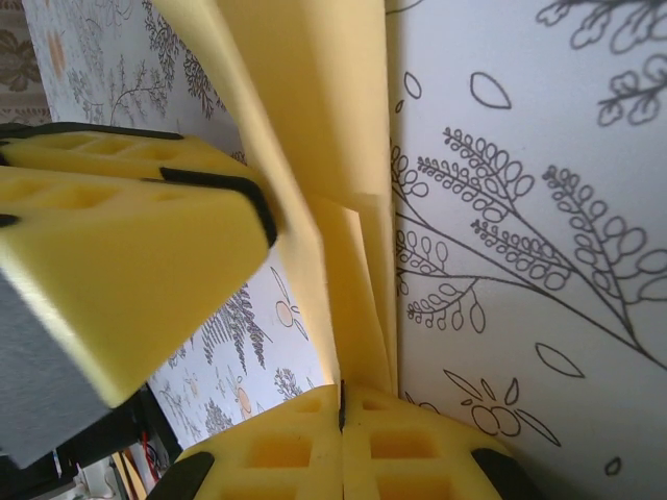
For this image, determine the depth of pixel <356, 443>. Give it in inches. 2.6 in or so.
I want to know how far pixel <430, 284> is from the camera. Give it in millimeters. Around 69 mm.
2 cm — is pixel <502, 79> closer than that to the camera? No.
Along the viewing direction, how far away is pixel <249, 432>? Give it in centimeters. I'd say 6.9 cm.
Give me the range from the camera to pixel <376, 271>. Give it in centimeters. Pixel <376, 271> sits about 7.6 cm away.
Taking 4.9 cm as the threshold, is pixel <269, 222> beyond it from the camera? Yes.
